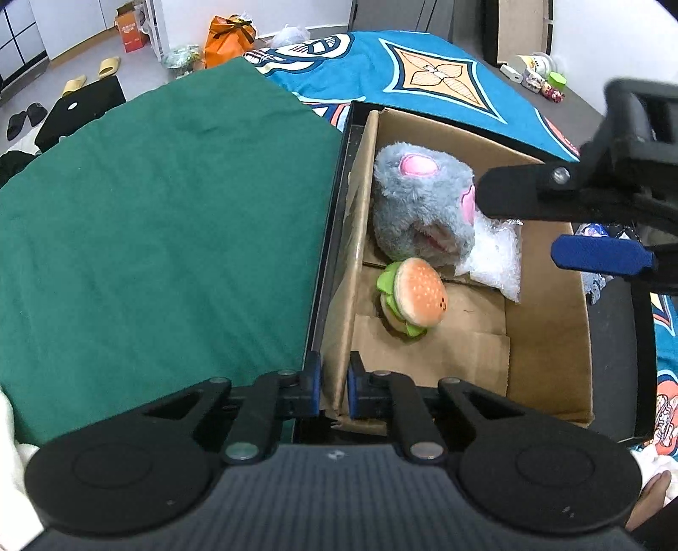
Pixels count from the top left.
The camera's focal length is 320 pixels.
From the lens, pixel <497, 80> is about 16.9in away.
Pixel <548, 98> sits 20.7in from the camera.
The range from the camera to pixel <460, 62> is 17.1in.
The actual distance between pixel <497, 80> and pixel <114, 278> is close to 25.5in.
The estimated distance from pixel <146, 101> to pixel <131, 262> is 10.5in.
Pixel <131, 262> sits 9.8in from the camera.
